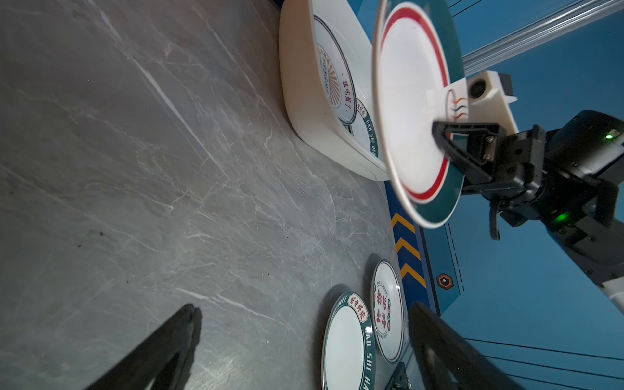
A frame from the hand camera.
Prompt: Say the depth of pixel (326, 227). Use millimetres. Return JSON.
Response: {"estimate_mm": 398}

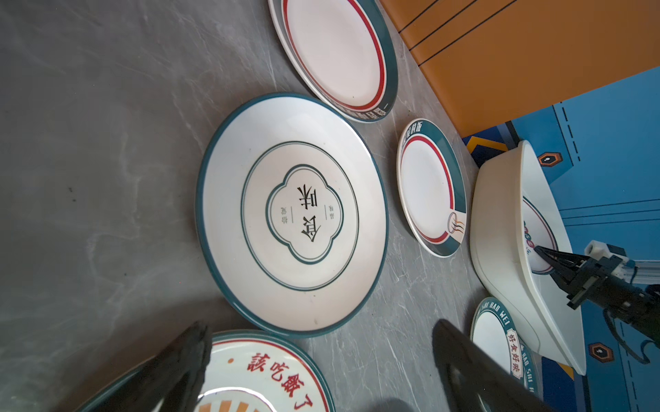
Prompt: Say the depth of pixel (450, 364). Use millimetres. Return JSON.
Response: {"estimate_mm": 86}

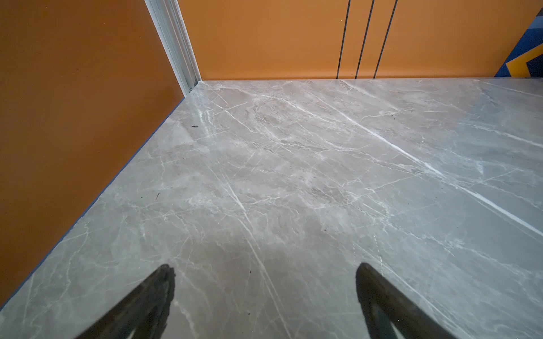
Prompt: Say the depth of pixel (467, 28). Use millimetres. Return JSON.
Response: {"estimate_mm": 317}

